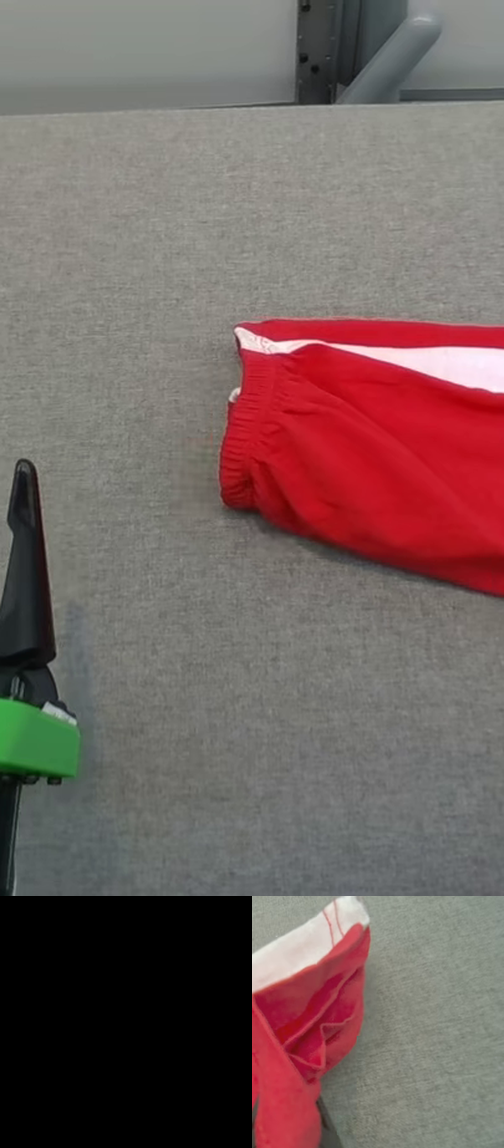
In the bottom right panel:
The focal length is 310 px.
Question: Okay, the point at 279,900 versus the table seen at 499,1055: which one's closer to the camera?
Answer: The table seen at 499,1055 is in front.

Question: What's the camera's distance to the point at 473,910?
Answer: It's 18.3 cm away.

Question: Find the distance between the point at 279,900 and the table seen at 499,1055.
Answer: Looks like 17.1 cm.

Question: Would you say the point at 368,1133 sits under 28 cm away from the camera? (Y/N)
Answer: Y

